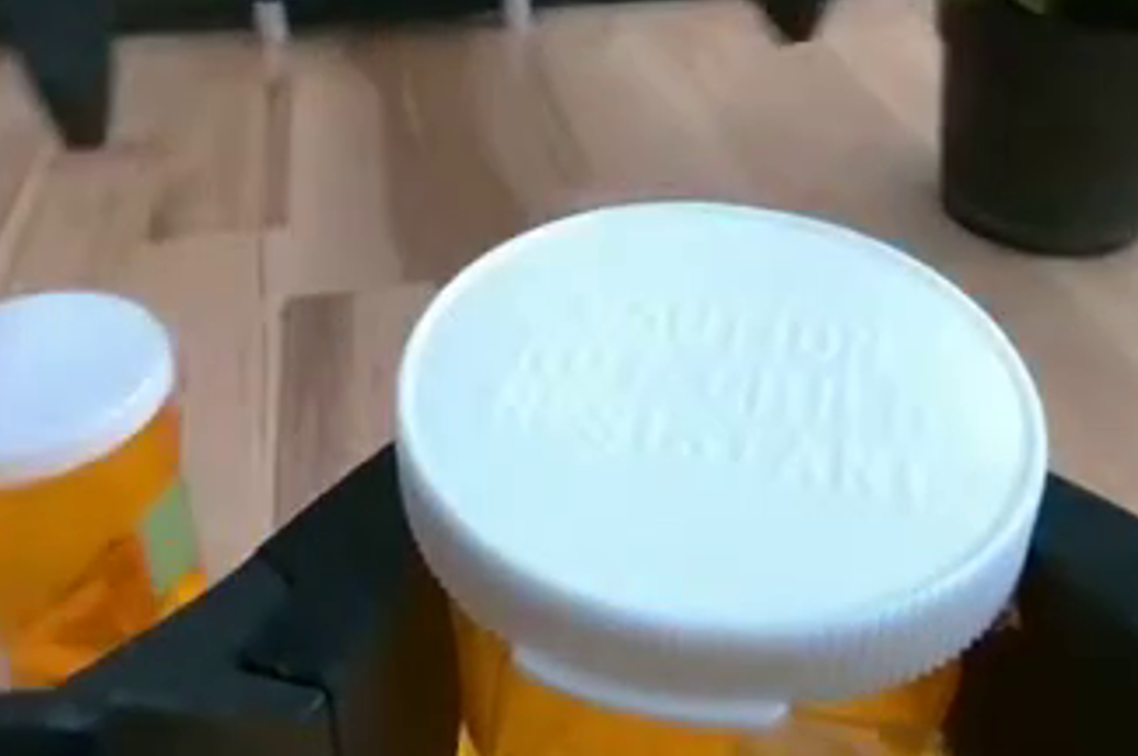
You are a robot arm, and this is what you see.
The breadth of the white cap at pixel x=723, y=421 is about 1.6 in.
